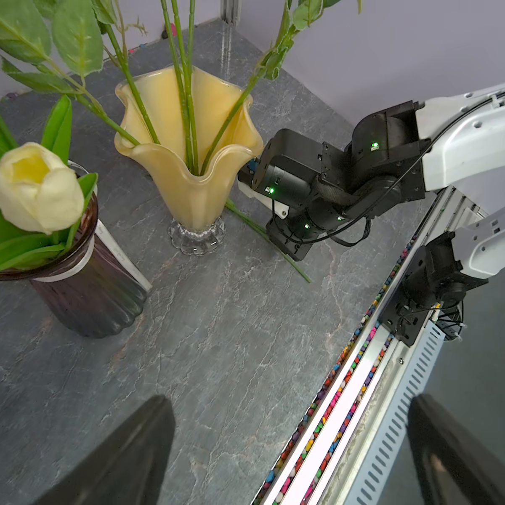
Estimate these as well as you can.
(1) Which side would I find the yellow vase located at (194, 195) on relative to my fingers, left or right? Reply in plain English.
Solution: In the photo, the yellow vase located at (194, 195) is found to the left of the gripper.
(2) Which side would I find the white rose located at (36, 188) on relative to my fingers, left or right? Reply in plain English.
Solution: In the photo, the white rose located at (36, 188) is found to the left of the gripper.
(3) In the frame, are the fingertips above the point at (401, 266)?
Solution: No.
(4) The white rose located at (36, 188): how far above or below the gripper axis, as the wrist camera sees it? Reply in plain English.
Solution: In the eye-in-hand camera, the up/down gap between the gripper's aim and the white rose located at (36, 188) is 5.3 cm up.
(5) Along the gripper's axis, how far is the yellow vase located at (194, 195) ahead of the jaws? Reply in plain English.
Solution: The remaining forward travel before the fingers are even with the yellow vase located at (194, 195) is 23.8 cm.
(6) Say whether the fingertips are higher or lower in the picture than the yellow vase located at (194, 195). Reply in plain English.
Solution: In the picture, the fingertips appear lower than the yellow vase located at (194, 195).
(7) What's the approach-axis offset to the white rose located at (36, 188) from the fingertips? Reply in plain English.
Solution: The forward distance from the fingertips along the approach axis to the white rose located at (36, 188) is 6.2 cm.
